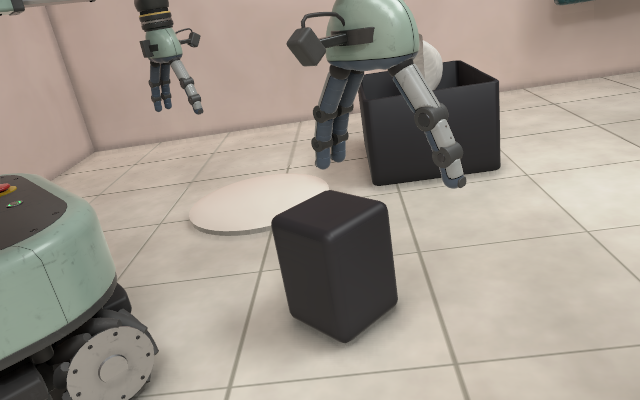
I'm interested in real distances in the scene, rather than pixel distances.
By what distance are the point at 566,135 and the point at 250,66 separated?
1184 millimetres

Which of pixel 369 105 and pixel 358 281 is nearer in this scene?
pixel 358 281

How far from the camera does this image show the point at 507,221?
0.968 meters

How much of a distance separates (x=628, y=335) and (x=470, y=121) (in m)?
0.646

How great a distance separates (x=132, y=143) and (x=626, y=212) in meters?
1.828

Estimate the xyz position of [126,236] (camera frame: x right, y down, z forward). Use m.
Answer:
(-0.470, 0.089, 1.199)

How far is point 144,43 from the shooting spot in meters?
0.921

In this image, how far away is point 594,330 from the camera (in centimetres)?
65.2

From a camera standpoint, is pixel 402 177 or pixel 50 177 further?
pixel 50 177

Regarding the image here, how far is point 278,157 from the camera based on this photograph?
1615 millimetres

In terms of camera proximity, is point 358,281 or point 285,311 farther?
point 285,311

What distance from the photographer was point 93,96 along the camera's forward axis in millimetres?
2028

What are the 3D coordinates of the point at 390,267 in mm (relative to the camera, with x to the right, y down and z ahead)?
(104, 100, 729)

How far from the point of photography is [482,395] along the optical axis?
58.2 cm

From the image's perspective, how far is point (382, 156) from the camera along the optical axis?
3.962 feet

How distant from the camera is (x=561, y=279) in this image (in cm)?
76.7

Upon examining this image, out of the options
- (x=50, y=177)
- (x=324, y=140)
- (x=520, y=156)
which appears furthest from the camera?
(x=50, y=177)

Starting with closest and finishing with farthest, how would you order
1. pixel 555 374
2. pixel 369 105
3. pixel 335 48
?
pixel 335 48, pixel 555 374, pixel 369 105

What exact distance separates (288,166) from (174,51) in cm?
63.7

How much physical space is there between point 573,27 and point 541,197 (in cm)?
116.8

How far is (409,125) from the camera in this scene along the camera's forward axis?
1.176m

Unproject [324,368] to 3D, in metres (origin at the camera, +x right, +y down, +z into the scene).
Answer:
(0.006, 0.227, 0.666)

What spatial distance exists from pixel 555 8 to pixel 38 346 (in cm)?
197.6
